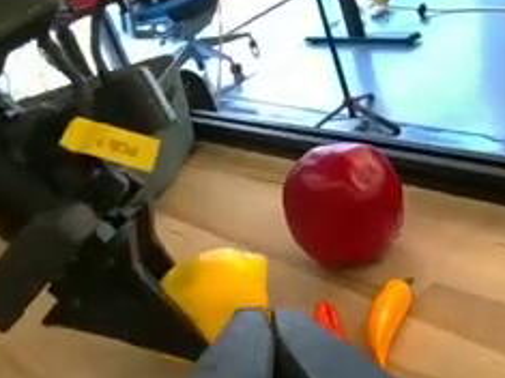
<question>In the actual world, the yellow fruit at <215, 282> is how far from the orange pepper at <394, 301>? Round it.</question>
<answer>about 9cm</answer>
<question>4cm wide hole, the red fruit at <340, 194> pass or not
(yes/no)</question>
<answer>no</answer>
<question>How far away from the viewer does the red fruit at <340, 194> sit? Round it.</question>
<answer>about 36cm</answer>
